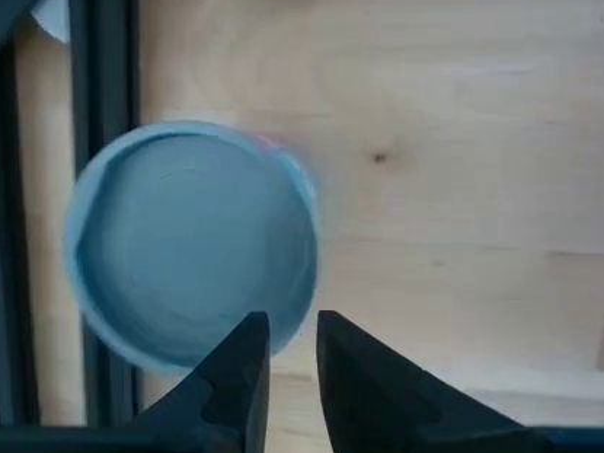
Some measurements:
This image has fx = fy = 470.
Prompt: Left of the end effector or right of it, where's the grey lid near x=191, y=238?
Response: left

Prompt: Camera distance of the grey lid near x=191, y=238 in centimeters? Digits only.
Response: 12.4

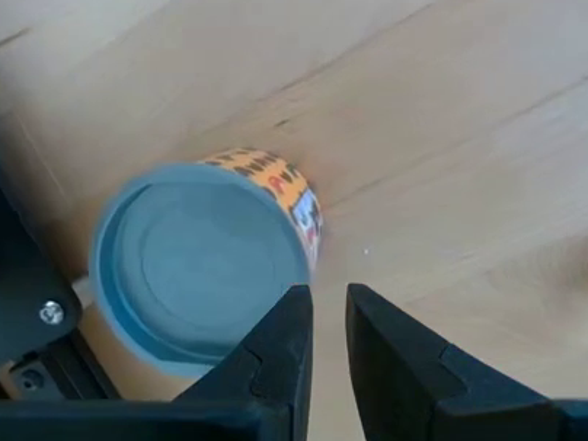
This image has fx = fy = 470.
Prompt: Left of the end effector or right of it, where's the can near x=205, y=246?
Response: left

Prompt: Camera distance of the can near x=205, y=246 in centimeters? Digits only.
Response: 13.7

